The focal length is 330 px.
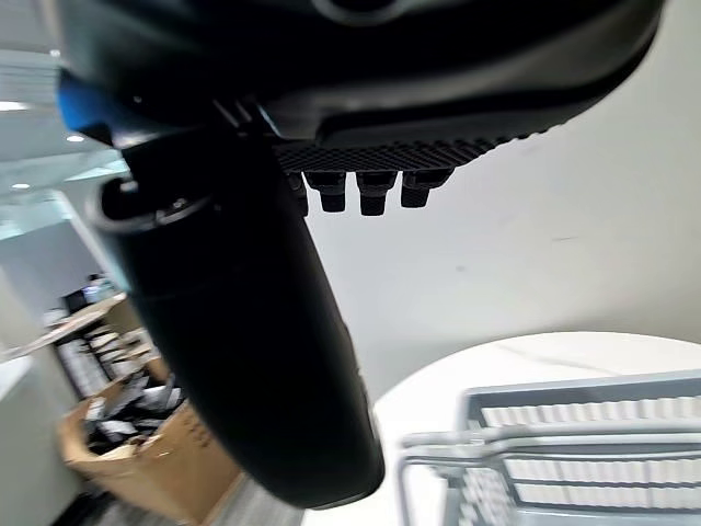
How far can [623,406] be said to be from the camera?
35.5 cm

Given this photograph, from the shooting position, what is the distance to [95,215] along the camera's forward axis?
45 millimetres

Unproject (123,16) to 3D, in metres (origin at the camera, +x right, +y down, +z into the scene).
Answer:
(-0.027, -0.031, 0.039)

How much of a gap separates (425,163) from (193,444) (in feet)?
4.21

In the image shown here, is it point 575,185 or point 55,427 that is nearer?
point 575,185

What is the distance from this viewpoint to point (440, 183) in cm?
12.6

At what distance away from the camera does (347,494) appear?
0.221 ft

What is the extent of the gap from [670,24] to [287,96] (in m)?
0.75

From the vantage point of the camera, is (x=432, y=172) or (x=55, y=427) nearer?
(x=432, y=172)

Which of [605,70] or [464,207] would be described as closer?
[605,70]

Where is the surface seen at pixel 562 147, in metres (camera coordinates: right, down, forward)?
(0.363, -0.215, 0.570)

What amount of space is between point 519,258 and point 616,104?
0.29m

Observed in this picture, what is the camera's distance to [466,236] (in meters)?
0.67

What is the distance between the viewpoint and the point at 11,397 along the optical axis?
4.081 feet

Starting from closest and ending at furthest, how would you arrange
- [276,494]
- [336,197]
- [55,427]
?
[276,494] → [336,197] → [55,427]

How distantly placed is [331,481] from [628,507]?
50.1 centimetres

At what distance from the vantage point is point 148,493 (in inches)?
40.52

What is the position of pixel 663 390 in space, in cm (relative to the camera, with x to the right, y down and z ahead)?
(29.8, 11.3, 31.3)

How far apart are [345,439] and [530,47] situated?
68mm

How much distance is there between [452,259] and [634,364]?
0.34 m

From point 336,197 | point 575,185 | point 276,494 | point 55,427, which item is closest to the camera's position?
point 276,494

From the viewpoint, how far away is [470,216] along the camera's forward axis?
65.4 cm

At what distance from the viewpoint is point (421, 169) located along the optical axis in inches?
3.73
